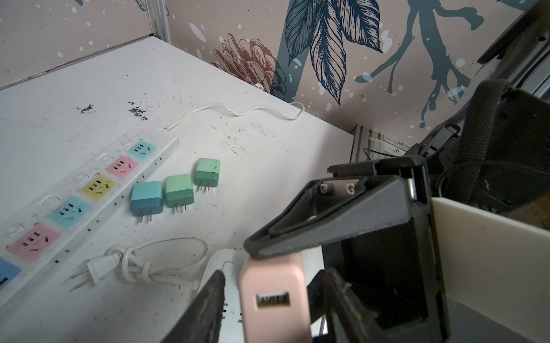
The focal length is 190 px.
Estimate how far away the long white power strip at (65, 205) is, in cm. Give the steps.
True span: about 8.4 cm
Edges: (49, 189), (92, 233)
Span in pixels = sqrt((92 - 49)^2 + (233 - 189)^2) = 62 px
Distance = focal length * true span / span in pixels = 190 * 8.4 / 62 = 25.7 cm
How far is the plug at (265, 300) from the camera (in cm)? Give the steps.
True span: about 2.4 cm
Edges: (240, 303), (307, 297)
Span in pixels = sqrt((307 - 240)^2 + (303 - 297)^2) = 67 px
Distance = focal length * true span / span in pixels = 190 * 2.4 / 67 = 6.8 cm
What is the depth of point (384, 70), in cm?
48.7
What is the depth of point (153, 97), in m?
0.47
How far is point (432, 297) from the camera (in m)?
0.10
